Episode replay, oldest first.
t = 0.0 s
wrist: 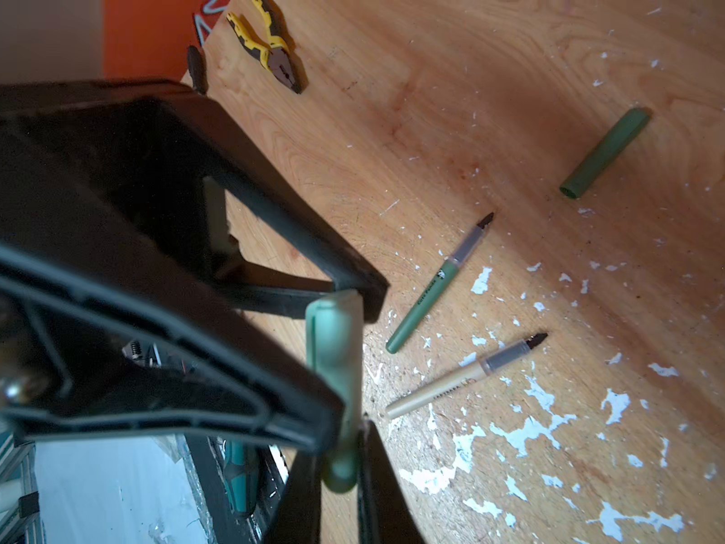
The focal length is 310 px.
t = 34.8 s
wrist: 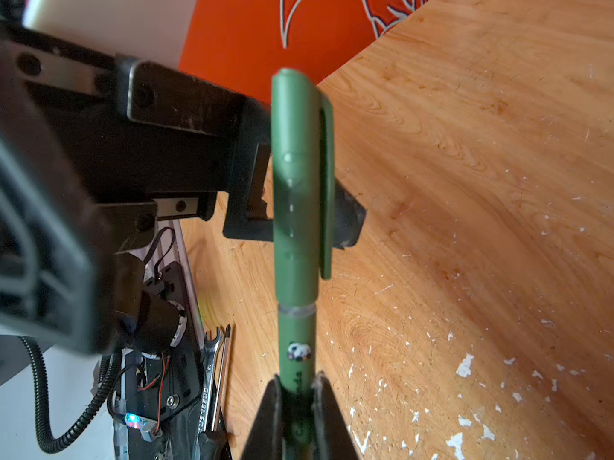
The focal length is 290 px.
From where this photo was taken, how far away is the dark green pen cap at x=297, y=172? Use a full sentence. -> The picture puts the dark green pen cap at x=297, y=172 at a depth of 7.2 cm.
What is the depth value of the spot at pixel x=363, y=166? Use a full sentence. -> Seen from the camera, the spot at pixel x=363, y=166 lies at a depth of 40.7 cm.
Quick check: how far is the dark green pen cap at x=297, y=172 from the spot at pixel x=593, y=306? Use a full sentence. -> The real-world distance between the dark green pen cap at x=297, y=172 and the spot at pixel x=593, y=306 is approximately 29.8 cm.
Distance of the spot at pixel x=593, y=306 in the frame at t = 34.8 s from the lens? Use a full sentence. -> The spot at pixel x=593, y=306 in the frame at t = 34.8 s sits 24.1 cm from the camera.
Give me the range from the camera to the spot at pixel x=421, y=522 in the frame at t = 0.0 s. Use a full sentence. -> The picture puts the spot at pixel x=421, y=522 in the frame at t = 0.0 s at a depth of 23.0 cm.
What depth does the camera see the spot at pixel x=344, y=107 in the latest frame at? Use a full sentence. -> The estimated depth of the spot at pixel x=344, y=107 in the latest frame from the camera is 49.1 cm.
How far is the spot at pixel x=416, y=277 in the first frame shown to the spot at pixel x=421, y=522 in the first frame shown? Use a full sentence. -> The distance separating the spot at pixel x=416, y=277 in the first frame shown and the spot at pixel x=421, y=522 in the first frame shown is roughly 16.7 cm.
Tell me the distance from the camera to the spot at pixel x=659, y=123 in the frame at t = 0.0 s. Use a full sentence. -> The spot at pixel x=659, y=123 in the frame at t = 0.0 s is at a depth of 19.7 cm.
